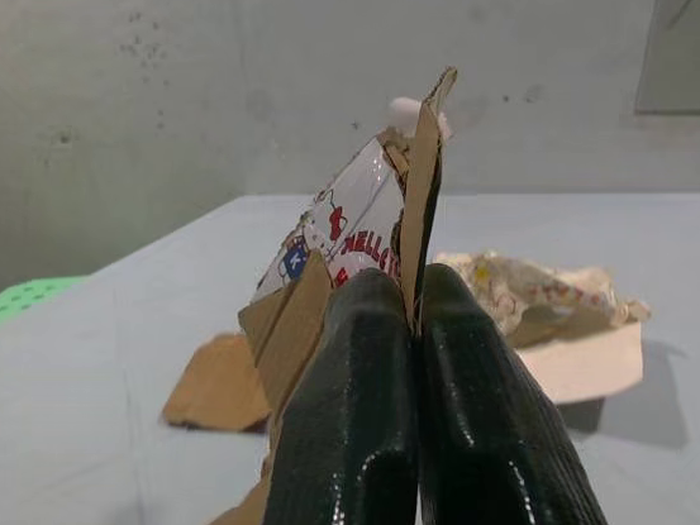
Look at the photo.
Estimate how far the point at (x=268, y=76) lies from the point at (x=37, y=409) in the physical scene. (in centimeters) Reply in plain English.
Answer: A string stretched from the point at (x=37, y=409) to the point at (x=268, y=76) would measure 68.7 cm.
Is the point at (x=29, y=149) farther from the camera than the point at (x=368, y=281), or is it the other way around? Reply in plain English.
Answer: Looking at the point at (x=29, y=149) and the point at (x=368, y=281), the one further back is the point at (x=29, y=149).
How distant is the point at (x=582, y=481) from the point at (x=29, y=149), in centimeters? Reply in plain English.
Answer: The 3D distance between the point at (x=29, y=149) and the point at (x=582, y=481) comes to 119.2 cm.
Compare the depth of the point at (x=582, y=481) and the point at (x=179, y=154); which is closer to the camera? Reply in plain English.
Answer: In this photo, of the point at (x=582, y=481) and the point at (x=179, y=154), the one closer to the camera is the point at (x=582, y=481).
